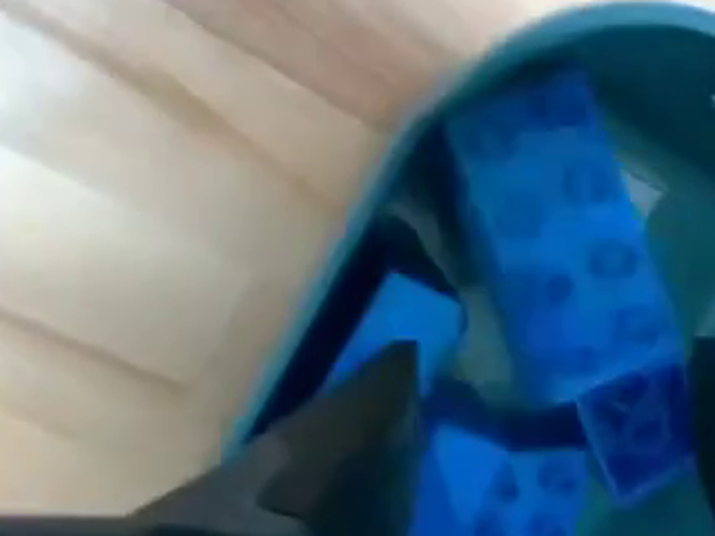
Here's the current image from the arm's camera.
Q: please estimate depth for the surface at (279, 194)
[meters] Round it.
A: 0.18 m.
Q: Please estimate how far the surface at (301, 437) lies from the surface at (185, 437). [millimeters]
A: 126 mm.
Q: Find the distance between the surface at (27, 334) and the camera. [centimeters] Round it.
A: 18 cm.
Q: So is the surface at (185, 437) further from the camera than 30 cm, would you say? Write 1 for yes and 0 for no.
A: 0
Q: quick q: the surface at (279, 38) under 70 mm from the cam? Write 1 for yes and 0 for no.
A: 0
